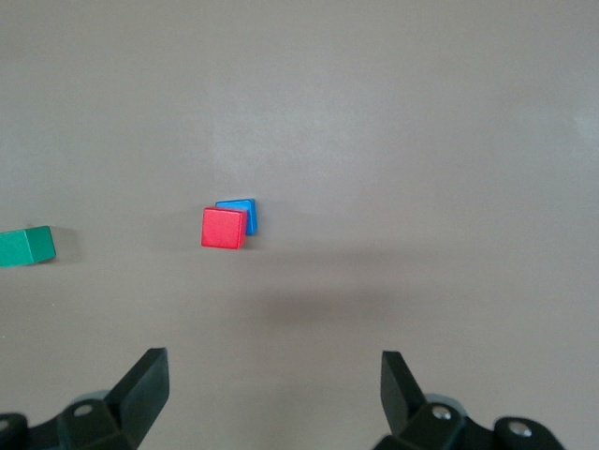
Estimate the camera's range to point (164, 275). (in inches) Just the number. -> 22.2
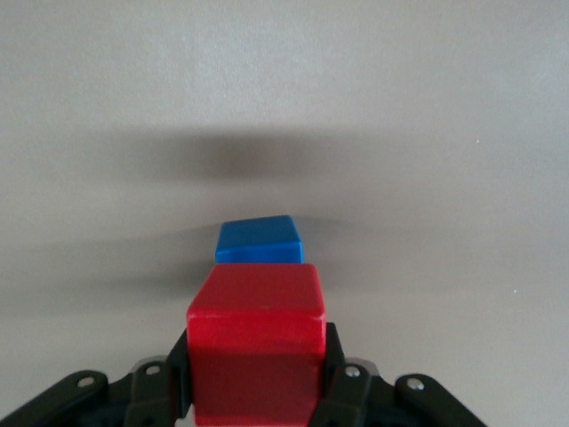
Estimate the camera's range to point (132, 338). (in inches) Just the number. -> 10.1
